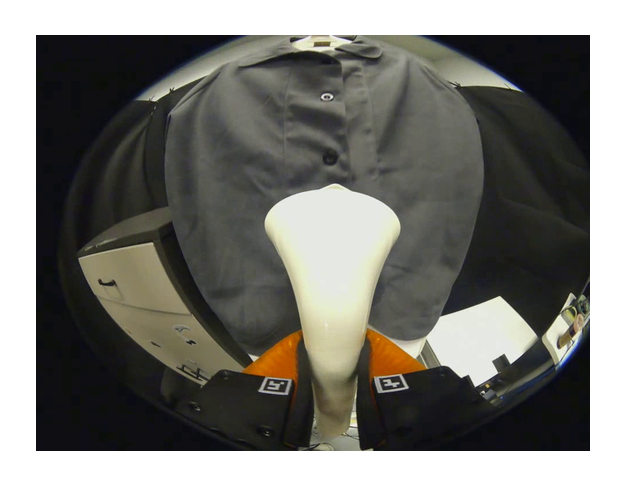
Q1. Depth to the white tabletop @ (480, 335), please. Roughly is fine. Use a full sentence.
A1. By my estimate, the white tabletop @ (480, 335) is 16 inches from the camera.

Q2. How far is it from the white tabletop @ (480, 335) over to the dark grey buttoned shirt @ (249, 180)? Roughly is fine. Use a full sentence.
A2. Going straight from the white tabletop @ (480, 335) to the dark grey buttoned shirt @ (249, 180) covers 33 inches.

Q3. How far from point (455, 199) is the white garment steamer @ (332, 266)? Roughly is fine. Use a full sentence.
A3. The direct distance between the white garment steamer @ (332, 266) and point (455, 199) works out to 8 inches.

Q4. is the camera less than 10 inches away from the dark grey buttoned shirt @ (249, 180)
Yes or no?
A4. Yes

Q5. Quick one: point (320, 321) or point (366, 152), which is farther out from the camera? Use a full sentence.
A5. Of point (366, 152) and point (320, 321), the one farther from the camera is point (366, 152).

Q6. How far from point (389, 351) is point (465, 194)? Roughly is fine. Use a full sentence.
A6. In the real scene, point (465, 194) and point (389, 351) are separated by 9 inches, point to point.

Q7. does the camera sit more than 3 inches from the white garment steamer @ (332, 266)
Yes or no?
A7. Yes

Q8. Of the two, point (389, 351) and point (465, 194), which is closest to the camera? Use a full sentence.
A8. Of point (389, 351) and point (465, 194), the camera is closer to point (389, 351).

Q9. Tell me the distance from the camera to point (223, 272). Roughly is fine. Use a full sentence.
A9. From where the picture was taken, point (223, 272) is about 9 inches away.

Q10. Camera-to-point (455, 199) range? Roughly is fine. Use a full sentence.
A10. From the viewpoint of this photo, point (455, 199) is 7 inches away.

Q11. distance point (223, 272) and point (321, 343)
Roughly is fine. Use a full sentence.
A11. Measured point to point, point (223, 272) and point (321, 343) are 7 inches apart.

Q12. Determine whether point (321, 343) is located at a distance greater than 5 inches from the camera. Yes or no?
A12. No

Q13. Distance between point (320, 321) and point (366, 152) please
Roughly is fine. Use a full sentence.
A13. Measured point to point, point (320, 321) and point (366, 152) are 8 inches apart.

